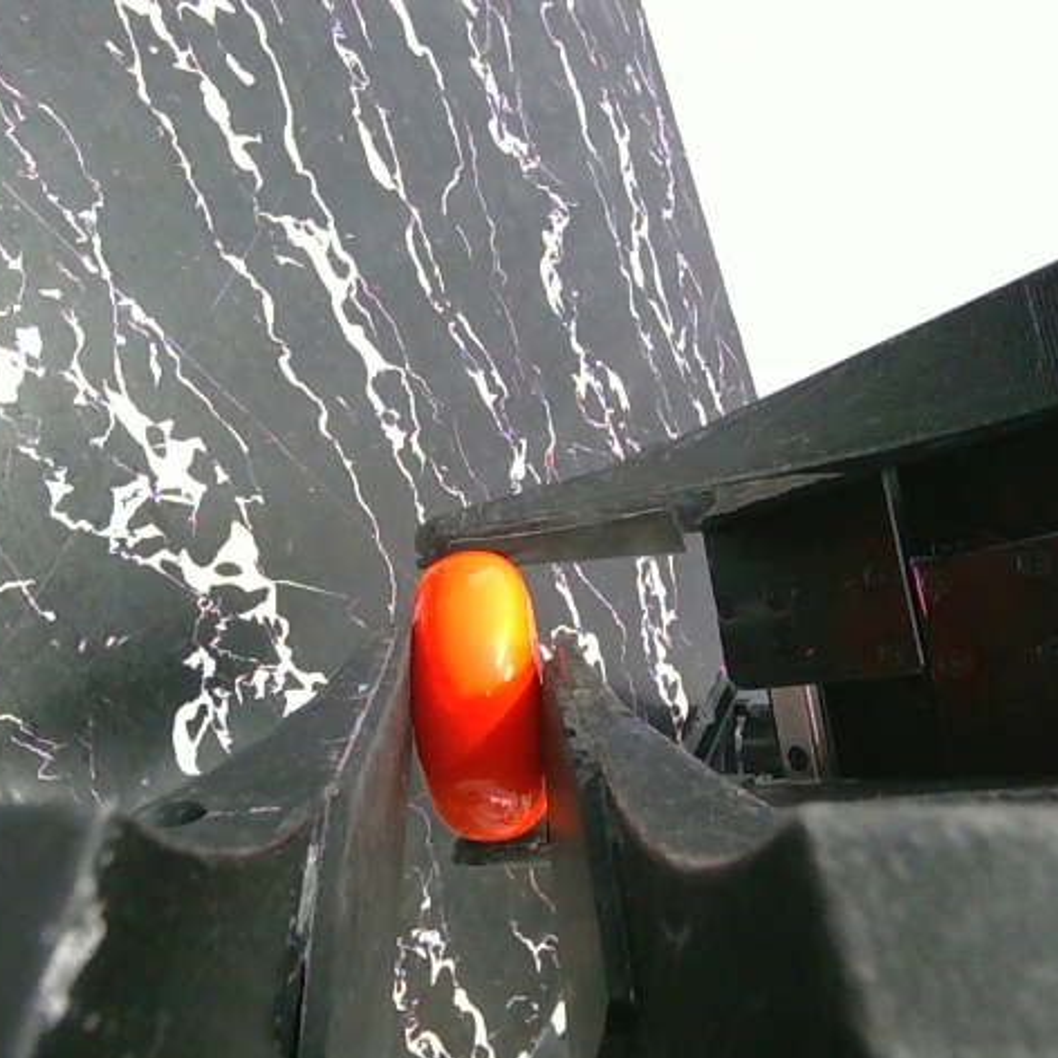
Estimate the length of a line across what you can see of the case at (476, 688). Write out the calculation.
Physical size ≈ 4.7 cm
Edge pixels: (469, 551), (484, 840)
Size in the image = √((484 - 469)² + (840 - 551)²) = 289 px
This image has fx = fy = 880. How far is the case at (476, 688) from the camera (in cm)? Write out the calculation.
Depth = focal length × physical size / size in the image = 880 × 4.7 / 289 = 14.3 cm
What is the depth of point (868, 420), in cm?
14.7
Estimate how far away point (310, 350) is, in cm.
30.1
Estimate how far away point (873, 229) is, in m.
0.62
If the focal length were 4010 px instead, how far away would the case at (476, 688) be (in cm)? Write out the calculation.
Depth = focal length × physical size / size in the image = 4010 × 4.7 / 289 = 65.2 cm
